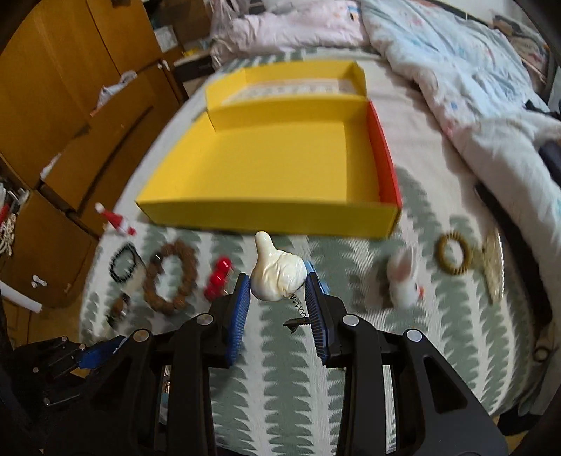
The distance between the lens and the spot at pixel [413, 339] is 6.1 cm.
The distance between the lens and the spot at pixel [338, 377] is 16.5 cm.
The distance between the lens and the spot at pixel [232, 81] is 46.4 cm.
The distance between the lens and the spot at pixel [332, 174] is 28.0 cm.
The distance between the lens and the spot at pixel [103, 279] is 26.9 cm.
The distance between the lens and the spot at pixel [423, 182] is 25.6 cm.
